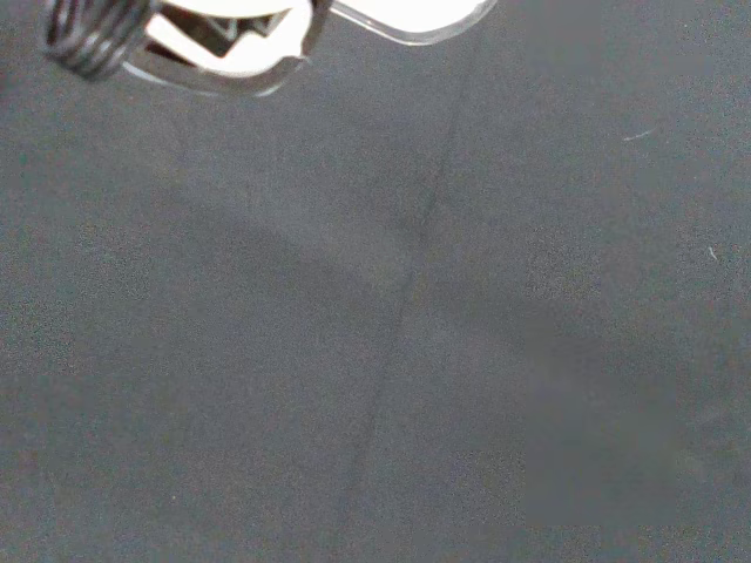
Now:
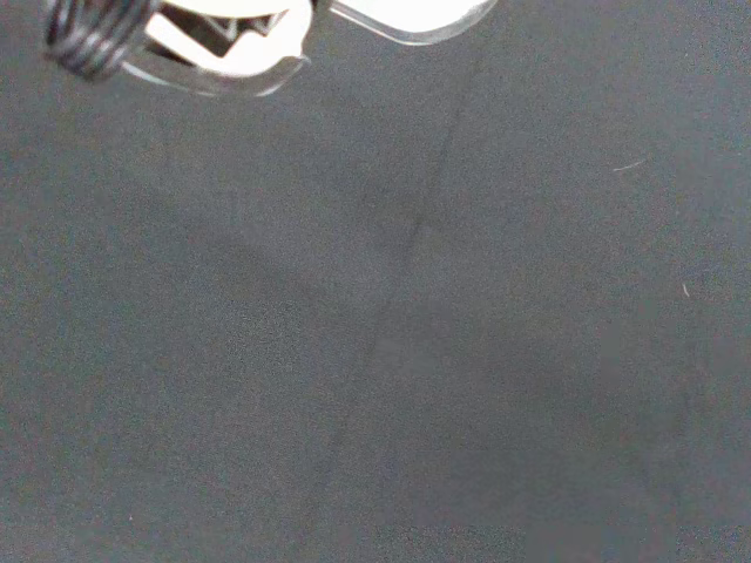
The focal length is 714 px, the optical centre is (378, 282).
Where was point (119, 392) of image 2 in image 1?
[153, 375]
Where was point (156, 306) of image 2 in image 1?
[182, 292]
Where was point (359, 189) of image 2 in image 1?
[370, 172]
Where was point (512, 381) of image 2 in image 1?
[543, 350]
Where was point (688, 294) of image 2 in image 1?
[715, 257]
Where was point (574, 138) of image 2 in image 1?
[579, 112]
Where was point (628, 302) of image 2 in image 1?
[654, 267]
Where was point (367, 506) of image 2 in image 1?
[408, 478]
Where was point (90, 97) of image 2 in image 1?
[104, 101]
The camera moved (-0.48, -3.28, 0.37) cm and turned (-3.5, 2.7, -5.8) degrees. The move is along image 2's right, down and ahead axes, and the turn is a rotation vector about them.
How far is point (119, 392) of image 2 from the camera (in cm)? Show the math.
Same point in image 1: (153, 375)
Lens distortion: small
With the camera's turn undone = (153, 375) rotated by (3.5, -2.7, 5.8) degrees = (111, 307)
Shift in y = 307 - 392 = -85 px
Pixels from centre = 307 - 282 = 25 px
Depth = (focal length · move down - pixels from centre · move ahead) / shift = (714 · (-3.28) - 25 · 0.37) / (-85) = (-2341.92 - 9.25) / (-85) = -2351.17 / (-85) = 27.7 cm
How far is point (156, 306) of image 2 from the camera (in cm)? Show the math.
Same point in image 1: (182, 292)
Lens distortion: small
With the camera's turn undone = (182, 292) rotated by (3.5, -2.7, 5.8) degrees = (147, 226)
Shift in y = 226 - 306 = -80 px
Pixels from centre = 226 - 282 = -56 px
Depth = (focal length · move down - pixels from centre · move ahead) / shift = (714 · (-3.28) - (-56) · 0.37) / (-80) = (-2341.92 - (-20.72)) / (-80) = -2321.2 / (-80) = 29.0 cm
